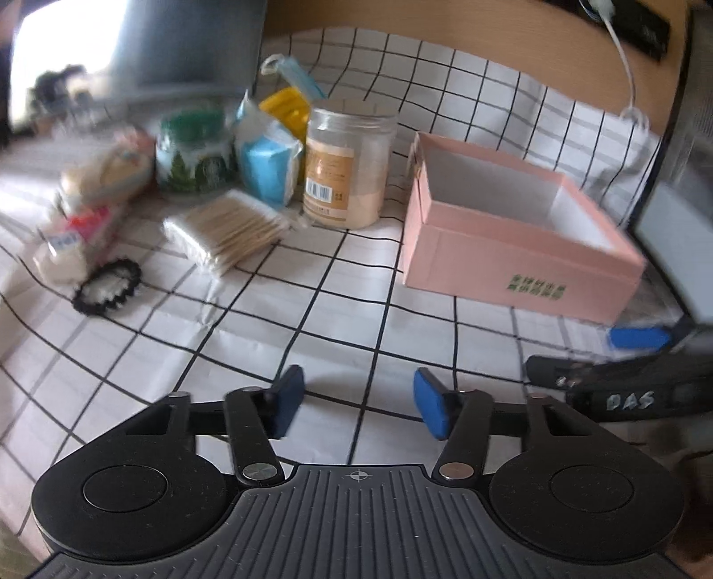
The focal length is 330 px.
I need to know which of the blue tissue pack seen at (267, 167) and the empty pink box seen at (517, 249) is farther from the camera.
The blue tissue pack is deeper.
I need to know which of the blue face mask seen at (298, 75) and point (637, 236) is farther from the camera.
Point (637, 236) is deeper.
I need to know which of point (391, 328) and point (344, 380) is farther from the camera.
Point (391, 328) is deeper.
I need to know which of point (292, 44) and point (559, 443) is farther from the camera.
Point (292, 44) is deeper.
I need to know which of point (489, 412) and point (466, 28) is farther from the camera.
Point (466, 28) is deeper.
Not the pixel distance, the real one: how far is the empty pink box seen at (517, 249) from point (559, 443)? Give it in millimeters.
Around 178 mm.
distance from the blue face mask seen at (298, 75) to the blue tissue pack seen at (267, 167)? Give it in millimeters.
105 mm
